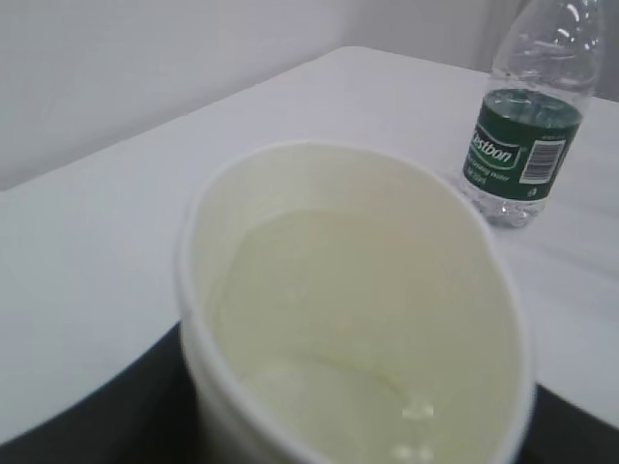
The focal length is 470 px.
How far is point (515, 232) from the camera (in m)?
0.327
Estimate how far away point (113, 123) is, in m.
0.411
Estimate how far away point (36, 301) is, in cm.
25.1
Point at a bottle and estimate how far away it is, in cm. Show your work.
Position in the image: (546, 65)
Edges: (488, 88), (578, 125)
Size in the image = sqrt((578 - 488)^2 + (125 - 88)^2) = 97 px
Actual size: about 5.6 cm
Distance = focal length * actual size / size in the image = 470 * 5.6 / 97 = 27.1 cm
